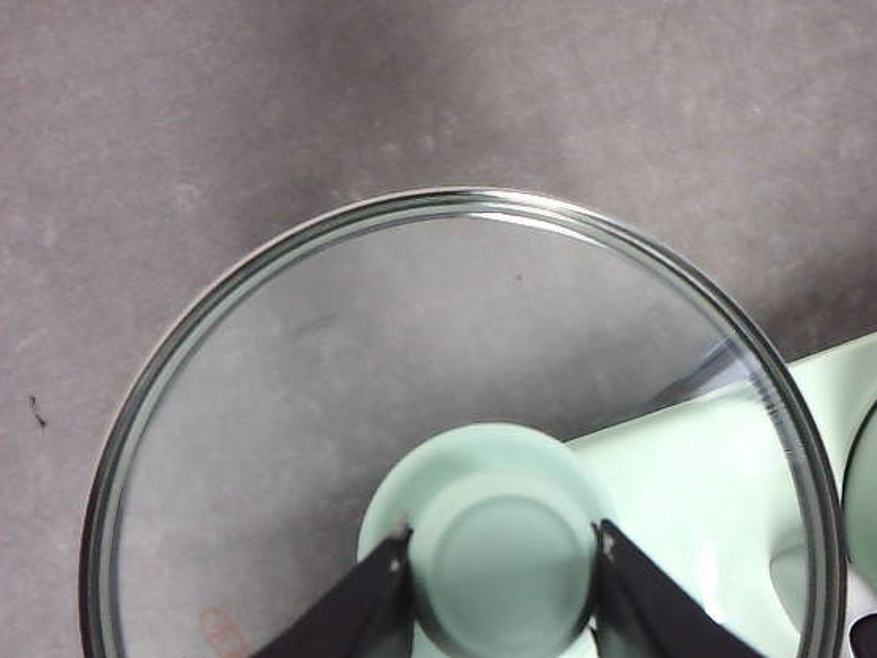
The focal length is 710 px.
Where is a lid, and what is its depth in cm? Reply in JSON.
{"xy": [409, 317], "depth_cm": 35.4}
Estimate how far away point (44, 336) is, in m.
0.336
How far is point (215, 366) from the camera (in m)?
0.338
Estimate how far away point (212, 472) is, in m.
0.337
